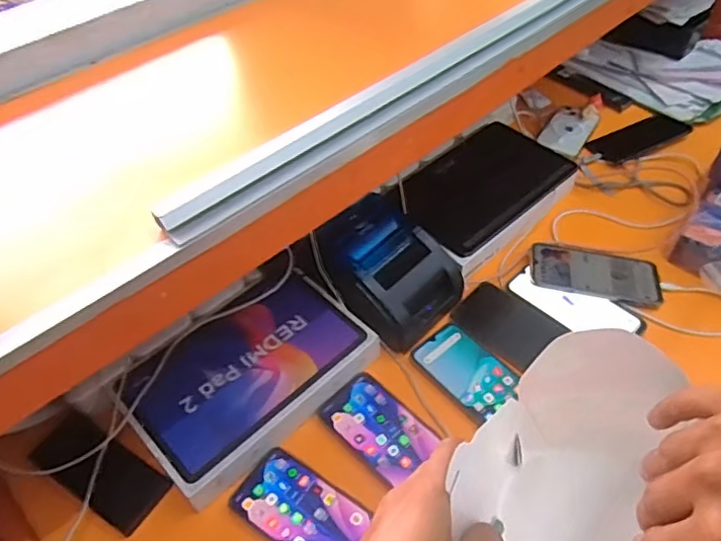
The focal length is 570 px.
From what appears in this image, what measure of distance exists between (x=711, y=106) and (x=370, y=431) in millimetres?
849

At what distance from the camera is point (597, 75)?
3.598 ft

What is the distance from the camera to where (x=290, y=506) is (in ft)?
1.95

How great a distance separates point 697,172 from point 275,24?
696 mm

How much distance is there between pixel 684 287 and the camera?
0.73 meters

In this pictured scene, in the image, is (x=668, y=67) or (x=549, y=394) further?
(x=668, y=67)

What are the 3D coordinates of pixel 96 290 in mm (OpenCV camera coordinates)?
(-188, 14, 415)

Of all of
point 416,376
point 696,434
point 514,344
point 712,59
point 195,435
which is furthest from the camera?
point 712,59

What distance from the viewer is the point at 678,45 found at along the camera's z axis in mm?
1079

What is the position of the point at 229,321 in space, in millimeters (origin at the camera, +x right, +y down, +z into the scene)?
(-163, 64, 721)

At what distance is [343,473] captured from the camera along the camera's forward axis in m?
0.61

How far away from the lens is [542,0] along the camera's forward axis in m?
0.69

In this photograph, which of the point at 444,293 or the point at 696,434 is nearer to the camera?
the point at 696,434

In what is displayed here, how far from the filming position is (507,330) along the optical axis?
2.551 ft

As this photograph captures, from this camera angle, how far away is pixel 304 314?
2.343 feet

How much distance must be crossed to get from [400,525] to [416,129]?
39.6cm

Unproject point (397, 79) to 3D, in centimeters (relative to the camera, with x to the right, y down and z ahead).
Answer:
(3.8, -19.4, 57.9)

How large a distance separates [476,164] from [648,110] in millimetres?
390

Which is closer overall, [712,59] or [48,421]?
[48,421]

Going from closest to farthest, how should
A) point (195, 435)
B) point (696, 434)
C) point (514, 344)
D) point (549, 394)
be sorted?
point (696, 434) < point (549, 394) < point (195, 435) < point (514, 344)

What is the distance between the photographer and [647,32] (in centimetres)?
109.1

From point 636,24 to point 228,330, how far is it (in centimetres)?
98.2

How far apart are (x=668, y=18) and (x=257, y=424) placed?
1002 millimetres
